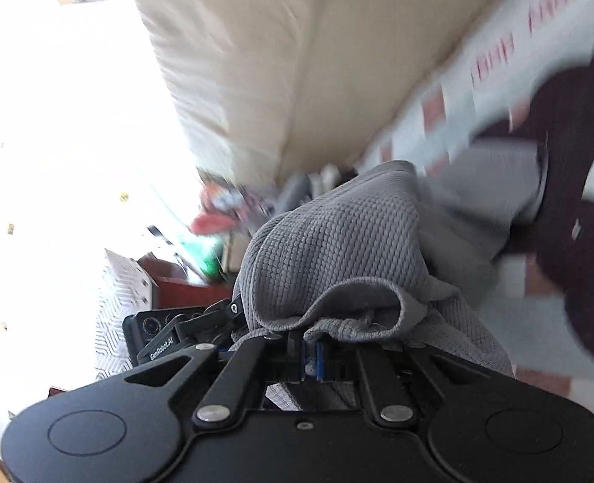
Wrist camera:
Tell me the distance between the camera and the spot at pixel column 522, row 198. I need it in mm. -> 240
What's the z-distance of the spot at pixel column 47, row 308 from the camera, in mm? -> 1357
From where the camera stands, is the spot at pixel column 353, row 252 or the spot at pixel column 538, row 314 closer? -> spot at pixel column 353, row 252
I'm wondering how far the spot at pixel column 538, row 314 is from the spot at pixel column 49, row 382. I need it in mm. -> 2035
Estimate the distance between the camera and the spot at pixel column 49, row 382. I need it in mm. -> 1199
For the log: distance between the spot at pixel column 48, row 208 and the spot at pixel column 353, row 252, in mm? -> 2119
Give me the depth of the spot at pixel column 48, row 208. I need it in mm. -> 1488
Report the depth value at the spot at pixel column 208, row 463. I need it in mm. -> 42
